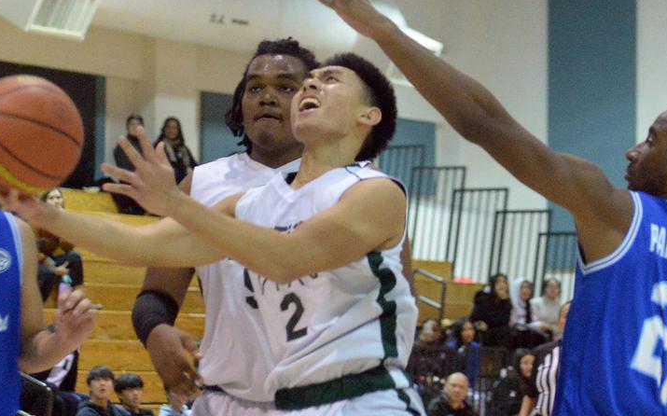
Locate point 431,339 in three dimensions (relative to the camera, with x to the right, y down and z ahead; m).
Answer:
(1.05, 1.41, 12.25)

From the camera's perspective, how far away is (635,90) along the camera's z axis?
16049 millimetres

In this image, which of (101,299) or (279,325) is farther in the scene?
(101,299)

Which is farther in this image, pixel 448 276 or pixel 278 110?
pixel 448 276

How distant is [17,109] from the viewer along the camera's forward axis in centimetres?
283

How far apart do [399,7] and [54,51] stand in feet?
17.4

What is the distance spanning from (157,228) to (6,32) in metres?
11.5

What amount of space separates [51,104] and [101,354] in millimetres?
7742

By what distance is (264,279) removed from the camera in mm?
3313

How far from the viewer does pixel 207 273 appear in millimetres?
3805

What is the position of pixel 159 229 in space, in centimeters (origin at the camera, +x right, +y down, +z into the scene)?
(-46, 6, 307)

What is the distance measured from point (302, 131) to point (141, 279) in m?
9.16

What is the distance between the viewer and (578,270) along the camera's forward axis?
3.18 m

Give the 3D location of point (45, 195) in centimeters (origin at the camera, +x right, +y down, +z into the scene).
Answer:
(-253, -11, 1018)

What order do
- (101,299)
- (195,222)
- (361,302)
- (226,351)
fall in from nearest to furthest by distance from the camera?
(195,222), (361,302), (226,351), (101,299)

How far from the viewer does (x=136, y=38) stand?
588 inches

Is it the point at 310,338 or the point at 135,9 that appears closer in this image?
the point at 310,338

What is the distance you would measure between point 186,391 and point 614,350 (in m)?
1.23

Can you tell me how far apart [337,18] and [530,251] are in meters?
4.83

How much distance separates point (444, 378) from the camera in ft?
36.5

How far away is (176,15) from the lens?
1315cm

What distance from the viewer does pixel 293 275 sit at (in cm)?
279

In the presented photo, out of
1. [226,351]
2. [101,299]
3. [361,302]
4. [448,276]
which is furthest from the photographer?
[448,276]
